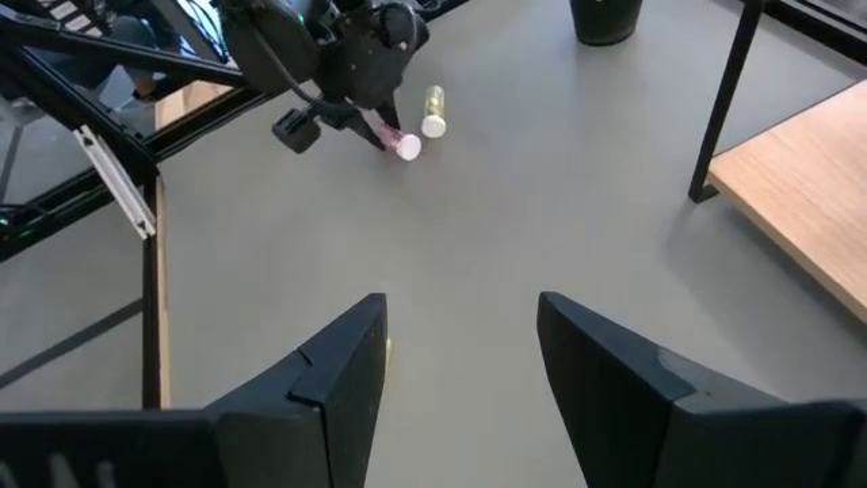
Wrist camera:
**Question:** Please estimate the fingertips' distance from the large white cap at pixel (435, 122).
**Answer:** Around 41.3 cm.

